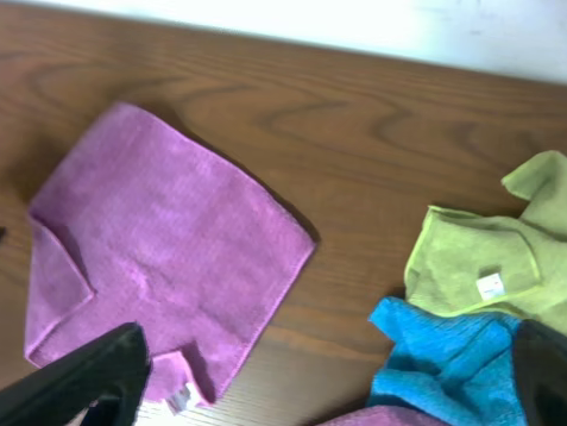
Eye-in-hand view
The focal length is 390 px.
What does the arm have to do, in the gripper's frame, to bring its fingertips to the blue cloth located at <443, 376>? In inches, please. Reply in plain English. Relative to the jaws and in their own frame, the blue cloth located at <443, 376> is 4.5 inches to the right, 8.9 inches down and 7.7 inches forward.
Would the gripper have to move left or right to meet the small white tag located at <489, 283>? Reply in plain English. Relative to the gripper, the small white tag located at <489, 283> is on the right.
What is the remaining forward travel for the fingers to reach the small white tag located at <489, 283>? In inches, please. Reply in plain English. For the fingertips to be even with the small white tag located at <489, 283>, the arm must advance 9.2 inches.
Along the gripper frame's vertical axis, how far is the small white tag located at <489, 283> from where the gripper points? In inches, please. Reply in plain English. The gripper's vertical error to the small white tag located at <489, 283>, expressed in its own frame, is 5.7 inches down.
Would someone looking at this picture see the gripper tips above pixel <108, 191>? No.
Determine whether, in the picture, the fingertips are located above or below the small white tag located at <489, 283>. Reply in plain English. In the picture, the fingertips are below the small white tag located at <489, 283>.
